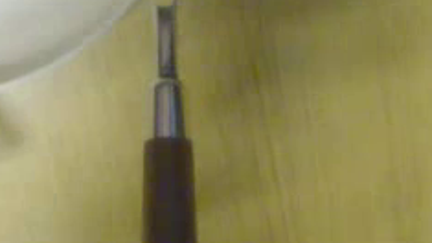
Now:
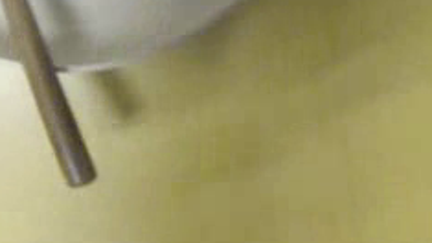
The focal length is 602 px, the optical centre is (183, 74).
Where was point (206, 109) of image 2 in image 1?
[97, 135]
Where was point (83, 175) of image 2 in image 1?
out of view
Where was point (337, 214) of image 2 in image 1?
out of view
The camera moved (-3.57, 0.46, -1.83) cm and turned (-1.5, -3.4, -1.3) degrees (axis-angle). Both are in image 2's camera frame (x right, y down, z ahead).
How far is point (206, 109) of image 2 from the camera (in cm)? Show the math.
Match in image 1: (97, 135)
Lens distortion: too large to triangulate
Depth ≈ 29.6 cm
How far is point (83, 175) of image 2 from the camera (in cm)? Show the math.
Match in image 1: out of view, so can't triangulate
Depth ≈ 23.7 cm
